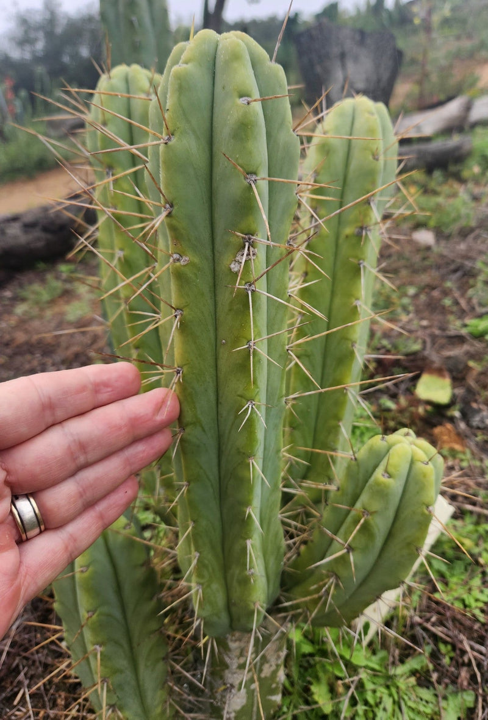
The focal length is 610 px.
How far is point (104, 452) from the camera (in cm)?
27.0
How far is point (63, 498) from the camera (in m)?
0.266
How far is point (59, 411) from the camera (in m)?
0.266
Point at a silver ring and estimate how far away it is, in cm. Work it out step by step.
Pixel: (27, 516)
Endpoints: (19, 494), (34, 536)
Apparent size = √((34 - 19)² + (536 - 494)²) = 45 px
True size ≈ 1.9 cm
Distance from the camera = focal length · true size / apparent size = 610 · 1.9 / 45 = 25.8 cm
